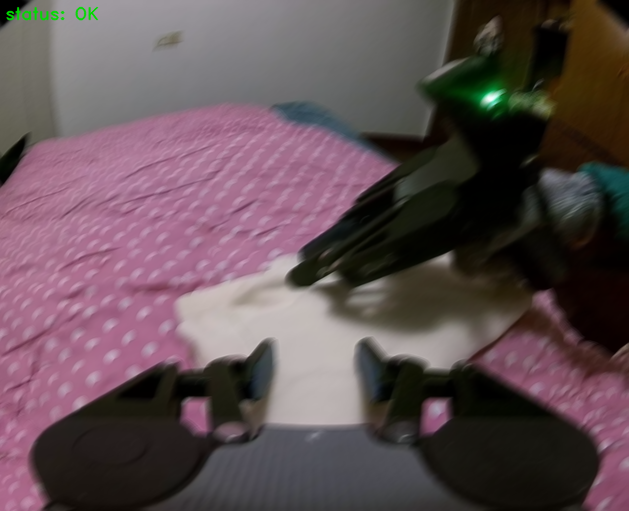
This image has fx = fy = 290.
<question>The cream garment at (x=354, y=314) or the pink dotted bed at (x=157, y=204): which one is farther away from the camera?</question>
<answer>The pink dotted bed is deeper.</answer>
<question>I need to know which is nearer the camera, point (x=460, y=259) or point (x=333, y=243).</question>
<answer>Should be point (x=460, y=259).</answer>
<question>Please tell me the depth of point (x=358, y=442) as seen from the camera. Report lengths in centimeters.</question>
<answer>Maybe 5.6 centimeters.</answer>
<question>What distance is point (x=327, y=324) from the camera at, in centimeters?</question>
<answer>I'd estimate 20.2 centimeters.</answer>
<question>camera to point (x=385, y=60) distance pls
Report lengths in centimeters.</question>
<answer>It's 195.7 centimeters away.</answer>
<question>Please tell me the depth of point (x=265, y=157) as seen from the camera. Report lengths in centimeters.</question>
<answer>Roughly 42.1 centimeters.</answer>
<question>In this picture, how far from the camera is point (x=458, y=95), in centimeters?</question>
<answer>About 9.8 centimeters from the camera.</answer>
